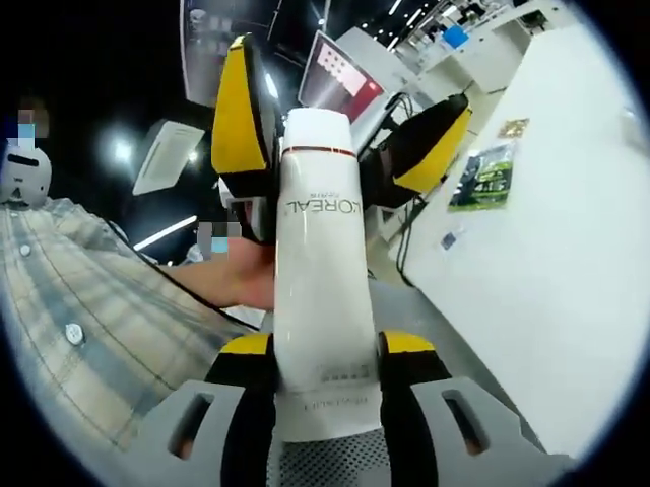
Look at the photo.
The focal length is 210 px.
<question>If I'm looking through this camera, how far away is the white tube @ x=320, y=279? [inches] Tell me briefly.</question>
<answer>That's 3.5 inches.</answer>
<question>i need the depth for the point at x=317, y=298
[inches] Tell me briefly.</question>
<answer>3.4 inches from the camera.</answer>
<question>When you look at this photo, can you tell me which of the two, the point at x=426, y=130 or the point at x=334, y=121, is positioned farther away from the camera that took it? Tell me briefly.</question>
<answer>It would be the point at x=334, y=121.</answer>
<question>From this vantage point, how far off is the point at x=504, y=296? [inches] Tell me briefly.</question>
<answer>Somewhere near 6.1 inches.</answer>
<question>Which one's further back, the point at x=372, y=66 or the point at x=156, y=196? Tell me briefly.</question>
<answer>Farther: the point at x=372, y=66</answer>
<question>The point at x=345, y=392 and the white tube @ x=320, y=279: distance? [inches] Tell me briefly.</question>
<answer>roughly 2.0 inches</answer>
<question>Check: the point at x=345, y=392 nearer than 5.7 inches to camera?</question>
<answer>yes</answer>
